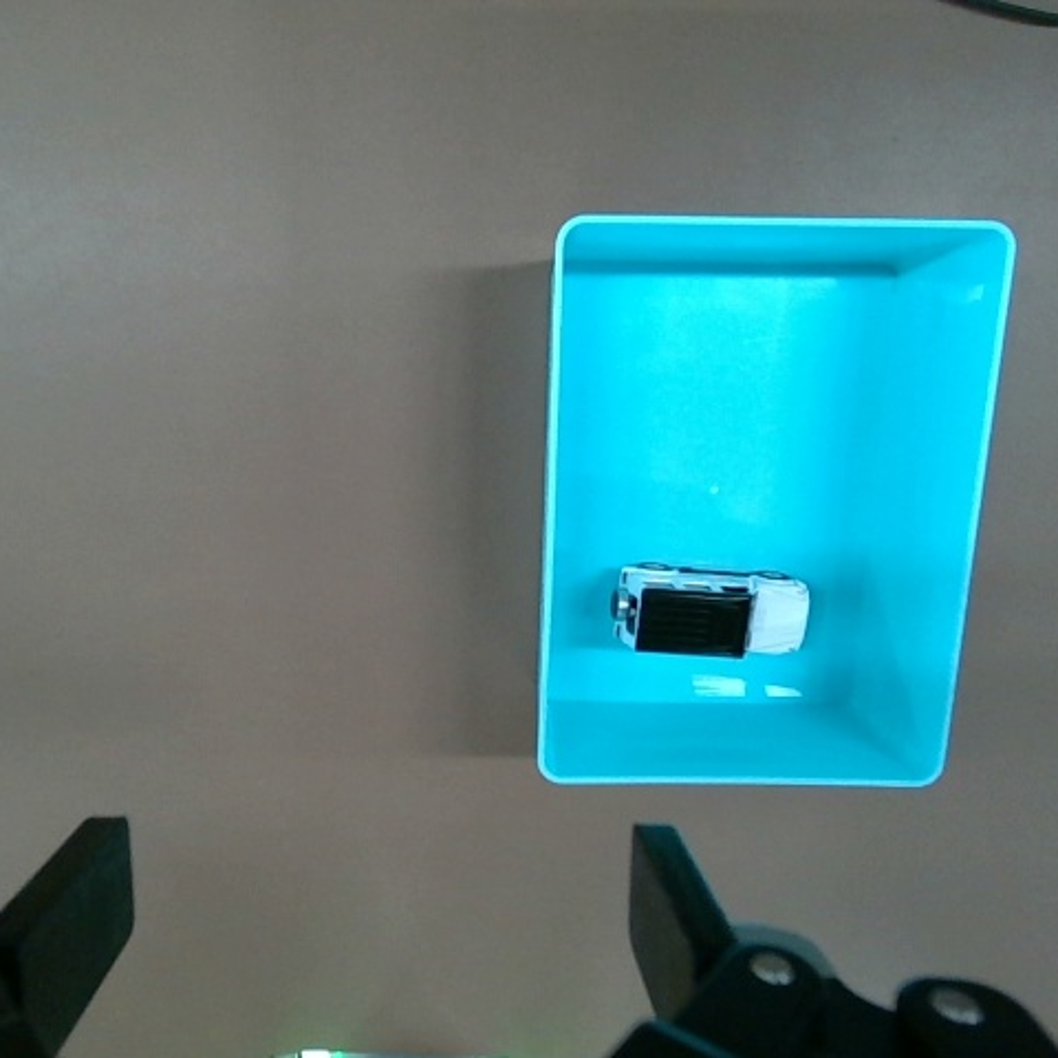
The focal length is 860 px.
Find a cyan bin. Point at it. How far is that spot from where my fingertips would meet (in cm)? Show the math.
Where the fingertips would meet: at (387, 843), depth ≈ 16.4 cm
Cyan bin: at (968, 488), depth ≈ 45.8 cm
Ahead = object depth − fingertip depth = 45.8 − 16.4 = 29.4 cm
Right of the fingertips ≈ 29.5 cm
Down from the fingertips ≈ -8.4 cm
Total distance = √(ahead² + right² + down²) = √(29.4² + 29.5² + (-8.4)²) = 42.5 cm
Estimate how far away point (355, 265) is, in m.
0.547
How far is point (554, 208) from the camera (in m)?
0.539
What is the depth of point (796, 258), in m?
0.531
